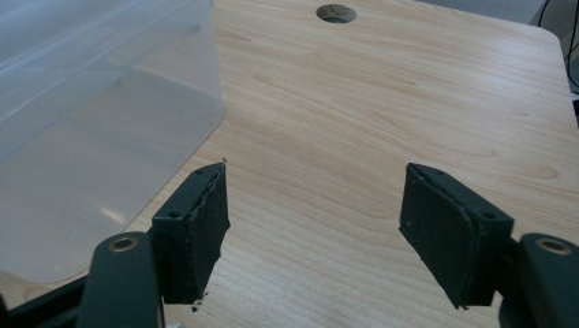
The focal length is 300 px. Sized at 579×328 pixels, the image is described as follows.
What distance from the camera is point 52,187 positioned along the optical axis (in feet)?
0.43

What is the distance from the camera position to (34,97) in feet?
0.35

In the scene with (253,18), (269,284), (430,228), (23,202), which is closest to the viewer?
(430,228)

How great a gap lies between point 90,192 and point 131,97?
53 millimetres

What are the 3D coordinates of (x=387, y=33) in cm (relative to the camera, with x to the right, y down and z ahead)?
(11.2, -14.9, 33.7)

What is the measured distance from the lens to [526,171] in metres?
0.22

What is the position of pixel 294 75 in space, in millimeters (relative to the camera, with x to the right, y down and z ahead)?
(5, -84, 284)

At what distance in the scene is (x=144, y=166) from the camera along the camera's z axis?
181mm

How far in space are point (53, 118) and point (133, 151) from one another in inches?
2.03

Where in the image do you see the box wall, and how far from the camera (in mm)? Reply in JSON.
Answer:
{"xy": [88, 115], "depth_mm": 133}

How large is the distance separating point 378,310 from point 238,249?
0.280 ft

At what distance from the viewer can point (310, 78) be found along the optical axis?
0.922 ft

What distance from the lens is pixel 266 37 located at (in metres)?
0.33

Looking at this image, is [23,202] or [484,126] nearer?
[23,202]

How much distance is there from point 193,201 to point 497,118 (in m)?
0.28

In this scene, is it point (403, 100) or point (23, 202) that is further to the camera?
point (403, 100)

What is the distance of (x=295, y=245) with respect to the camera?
0.18 metres

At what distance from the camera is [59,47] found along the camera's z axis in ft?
0.36
